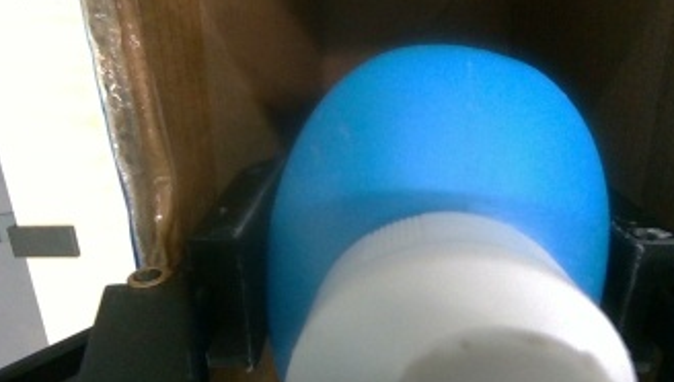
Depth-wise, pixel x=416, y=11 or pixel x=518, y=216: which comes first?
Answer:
pixel x=518, y=216
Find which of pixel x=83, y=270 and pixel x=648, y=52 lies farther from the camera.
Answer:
The more distant is pixel x=83, y=270.
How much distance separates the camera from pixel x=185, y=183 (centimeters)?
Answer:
It's 7.3cm away.
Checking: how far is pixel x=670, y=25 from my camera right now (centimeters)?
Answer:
8.7cm from the camera.
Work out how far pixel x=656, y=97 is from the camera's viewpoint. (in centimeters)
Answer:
It's 9.3cm away.
